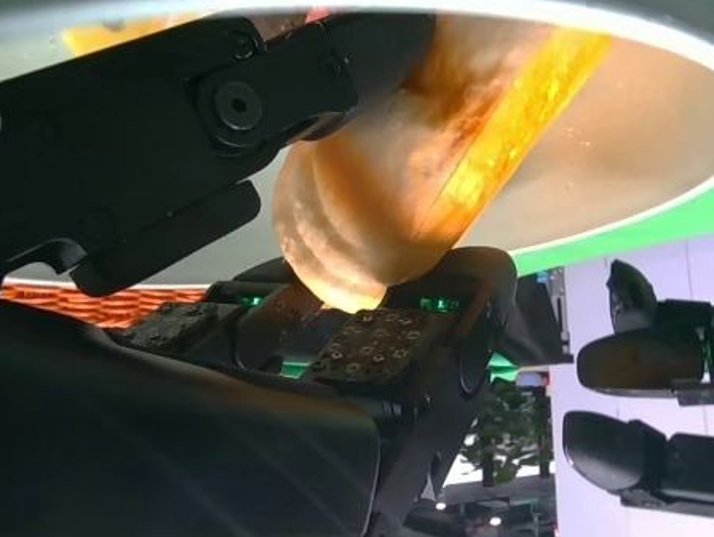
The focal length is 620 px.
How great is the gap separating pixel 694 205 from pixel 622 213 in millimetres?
328

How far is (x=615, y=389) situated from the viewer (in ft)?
0.714

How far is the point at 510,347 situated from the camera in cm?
109.6

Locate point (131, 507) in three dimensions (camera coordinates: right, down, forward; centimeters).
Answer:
(-2.1, 2.2, 5.8)

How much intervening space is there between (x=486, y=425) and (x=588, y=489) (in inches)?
83.85

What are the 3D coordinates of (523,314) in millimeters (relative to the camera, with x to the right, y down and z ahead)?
(303, 83, 1120)

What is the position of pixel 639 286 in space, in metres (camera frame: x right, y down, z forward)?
(0.110, 0.007, 0.235)

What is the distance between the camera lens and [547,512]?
6.016m

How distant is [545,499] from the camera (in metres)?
5.994

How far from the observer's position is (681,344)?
20.9 centimetres

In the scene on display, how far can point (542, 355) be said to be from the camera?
1113mm

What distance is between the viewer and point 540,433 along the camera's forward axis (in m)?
4.663

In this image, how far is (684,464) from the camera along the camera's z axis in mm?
229

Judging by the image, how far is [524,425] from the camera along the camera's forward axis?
15.145 feet
